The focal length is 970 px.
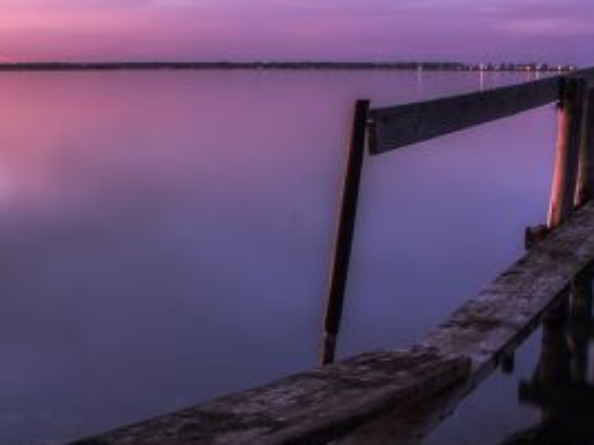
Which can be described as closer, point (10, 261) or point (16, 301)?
point (16, 301)

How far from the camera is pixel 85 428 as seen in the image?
8.76m

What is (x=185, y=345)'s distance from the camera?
38.9 ft

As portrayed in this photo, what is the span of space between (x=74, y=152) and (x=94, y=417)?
32.9 meters

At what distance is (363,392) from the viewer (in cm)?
420

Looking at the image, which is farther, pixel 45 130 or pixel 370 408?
pixel 45 130

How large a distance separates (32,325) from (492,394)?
20.4 feet

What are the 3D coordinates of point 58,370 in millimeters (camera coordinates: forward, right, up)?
(10656, -2644, -1642)

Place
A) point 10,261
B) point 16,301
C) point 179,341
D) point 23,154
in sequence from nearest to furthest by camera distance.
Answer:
point 179,341, point 16,301, point 10,261, point 23,154

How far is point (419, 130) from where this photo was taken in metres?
6.66

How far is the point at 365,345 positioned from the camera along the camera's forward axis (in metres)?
12.2

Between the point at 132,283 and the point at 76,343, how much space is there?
3.82 meters

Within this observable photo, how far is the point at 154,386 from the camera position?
10.2 m

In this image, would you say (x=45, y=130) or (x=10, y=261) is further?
(x=45, y=130)

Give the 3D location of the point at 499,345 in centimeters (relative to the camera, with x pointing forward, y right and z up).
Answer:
(615, 128, -78)

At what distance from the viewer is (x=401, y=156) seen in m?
38.6

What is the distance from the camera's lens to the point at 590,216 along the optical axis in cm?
1128

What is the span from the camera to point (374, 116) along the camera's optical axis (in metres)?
5.93

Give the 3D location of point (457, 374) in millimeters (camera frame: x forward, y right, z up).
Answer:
(5422, 895, -854)

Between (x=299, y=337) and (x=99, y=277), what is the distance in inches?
204

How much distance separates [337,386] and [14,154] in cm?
3788

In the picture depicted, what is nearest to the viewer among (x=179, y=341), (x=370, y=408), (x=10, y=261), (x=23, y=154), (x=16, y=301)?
(x=370, y=408)

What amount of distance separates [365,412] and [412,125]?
300cm
